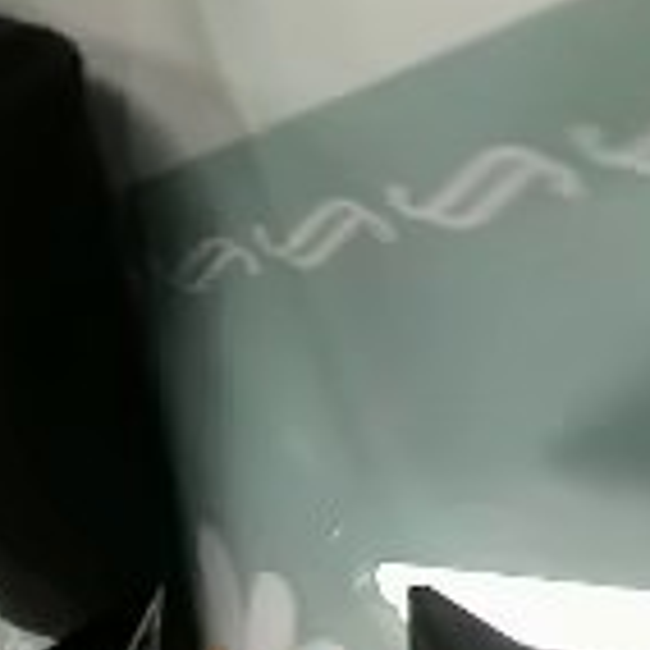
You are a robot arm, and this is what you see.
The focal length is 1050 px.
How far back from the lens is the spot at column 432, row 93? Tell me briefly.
15.5 centimeters from the camera.

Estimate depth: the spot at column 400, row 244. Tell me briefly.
Depth: 16.9 centimeters.

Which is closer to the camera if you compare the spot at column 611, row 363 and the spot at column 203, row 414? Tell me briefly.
Going with the spot at column 611, row 363.

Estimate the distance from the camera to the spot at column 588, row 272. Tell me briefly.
Maybe 14.6 centimeters.

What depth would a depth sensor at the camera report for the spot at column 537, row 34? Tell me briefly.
Maybe 14.0 centimeters.

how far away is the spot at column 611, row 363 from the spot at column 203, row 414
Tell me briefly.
~10.6 centimeters

